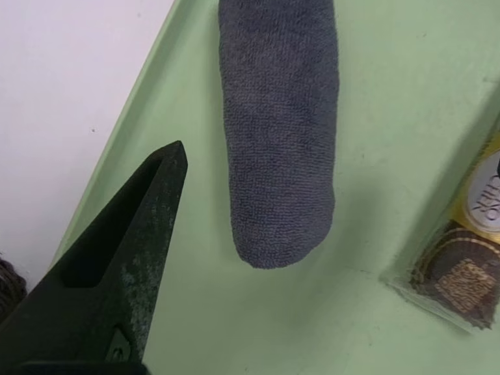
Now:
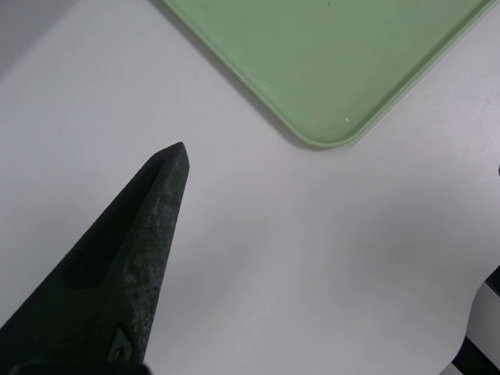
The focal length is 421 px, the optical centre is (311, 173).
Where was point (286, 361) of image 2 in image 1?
out of view
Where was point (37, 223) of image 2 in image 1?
out of view
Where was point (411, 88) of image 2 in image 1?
out of view
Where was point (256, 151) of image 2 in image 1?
out of view
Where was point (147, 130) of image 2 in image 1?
out of view
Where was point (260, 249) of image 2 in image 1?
out of view
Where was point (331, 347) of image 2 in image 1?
out of view
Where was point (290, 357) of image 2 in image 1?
out of view
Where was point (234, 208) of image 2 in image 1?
out of view
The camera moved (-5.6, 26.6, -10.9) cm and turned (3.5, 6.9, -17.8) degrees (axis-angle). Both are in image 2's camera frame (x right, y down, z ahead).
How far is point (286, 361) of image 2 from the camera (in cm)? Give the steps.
Same point in image 1: out of view, so can't triangulate
Depth ≈ 30.7 cm
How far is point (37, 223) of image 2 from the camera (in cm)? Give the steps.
Same point in image 1: out of view, so can't triangulate
Depth ≈ 31.1 cm
